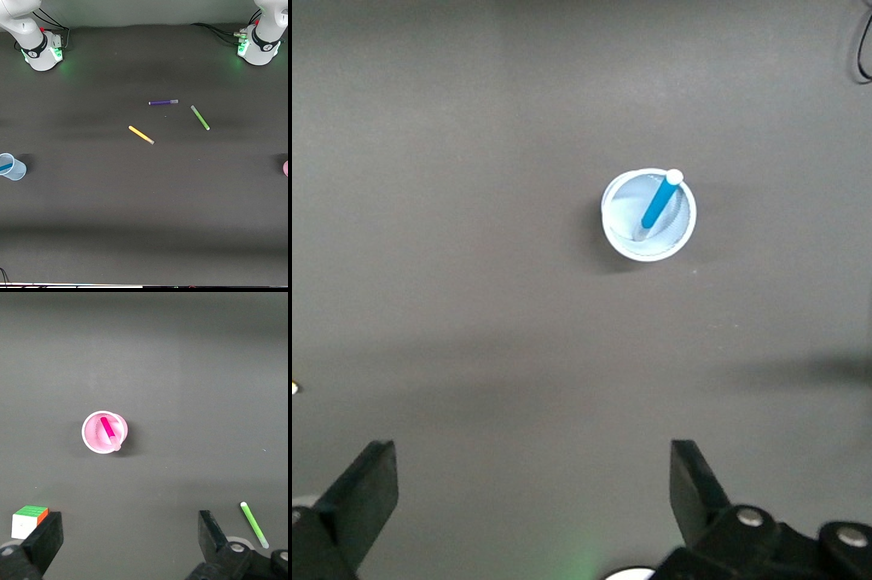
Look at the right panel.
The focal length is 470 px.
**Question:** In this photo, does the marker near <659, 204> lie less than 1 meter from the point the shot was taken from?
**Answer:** yes

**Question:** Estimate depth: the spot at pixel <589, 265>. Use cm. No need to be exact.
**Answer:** 57 centimeters

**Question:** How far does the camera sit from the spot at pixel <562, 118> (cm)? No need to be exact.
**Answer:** 53 centimeters

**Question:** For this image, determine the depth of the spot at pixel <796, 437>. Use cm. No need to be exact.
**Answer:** 62 centimeters

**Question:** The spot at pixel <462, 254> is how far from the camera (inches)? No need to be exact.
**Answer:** 22 inches

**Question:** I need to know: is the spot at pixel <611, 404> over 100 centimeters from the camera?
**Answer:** no

